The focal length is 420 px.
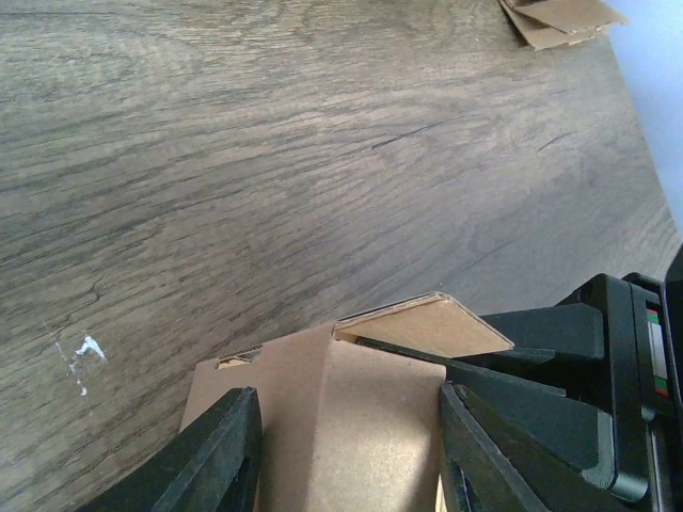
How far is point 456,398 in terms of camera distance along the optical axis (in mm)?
85

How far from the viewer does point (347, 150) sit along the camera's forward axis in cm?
25.8

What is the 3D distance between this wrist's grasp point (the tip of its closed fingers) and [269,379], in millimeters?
27

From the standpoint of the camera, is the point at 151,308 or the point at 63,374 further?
the point at 151,308

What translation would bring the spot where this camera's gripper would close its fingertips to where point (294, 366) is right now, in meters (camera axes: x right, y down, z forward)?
(-0.013, -0.009, 0.007)

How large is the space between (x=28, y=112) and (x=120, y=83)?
0.131 feet

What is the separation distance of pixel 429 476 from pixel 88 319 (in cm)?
15.1

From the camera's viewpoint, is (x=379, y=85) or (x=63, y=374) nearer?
(x=63, y=374)

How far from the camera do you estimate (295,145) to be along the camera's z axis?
9.37 inches

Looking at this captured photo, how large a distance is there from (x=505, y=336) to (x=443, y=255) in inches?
6.25

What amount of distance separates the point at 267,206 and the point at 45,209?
98 mm

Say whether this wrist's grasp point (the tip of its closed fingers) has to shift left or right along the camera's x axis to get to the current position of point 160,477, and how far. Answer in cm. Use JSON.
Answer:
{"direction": "left", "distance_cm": 2.6}

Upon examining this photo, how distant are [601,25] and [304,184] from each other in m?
0.36

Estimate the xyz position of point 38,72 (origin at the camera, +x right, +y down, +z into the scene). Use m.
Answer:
(-0.130, -0.080, 0.175)

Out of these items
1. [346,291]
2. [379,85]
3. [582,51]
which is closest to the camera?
[346,291]

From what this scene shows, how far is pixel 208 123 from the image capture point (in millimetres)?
212

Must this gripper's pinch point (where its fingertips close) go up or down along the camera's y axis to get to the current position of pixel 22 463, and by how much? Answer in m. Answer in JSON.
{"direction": "down", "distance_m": 0.041}

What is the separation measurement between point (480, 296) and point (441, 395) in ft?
0.74

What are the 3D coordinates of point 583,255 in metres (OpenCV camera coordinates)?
(0.224, -0.004, 0.391)

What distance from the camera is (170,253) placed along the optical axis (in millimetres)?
193

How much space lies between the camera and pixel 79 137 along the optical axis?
18.0 centimetres

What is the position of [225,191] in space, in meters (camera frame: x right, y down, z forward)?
(-0.061, -0.035, 0.212)

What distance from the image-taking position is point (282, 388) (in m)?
0.10

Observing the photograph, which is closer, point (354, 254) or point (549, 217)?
point (354, 254)

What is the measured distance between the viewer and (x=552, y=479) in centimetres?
5.6

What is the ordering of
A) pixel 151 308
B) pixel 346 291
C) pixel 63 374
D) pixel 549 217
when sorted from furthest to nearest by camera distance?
1. pixel 549 217
2. pixel 346 291
3. pixel 151 308
4. pixel 63 374

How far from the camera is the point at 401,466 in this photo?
0.09m
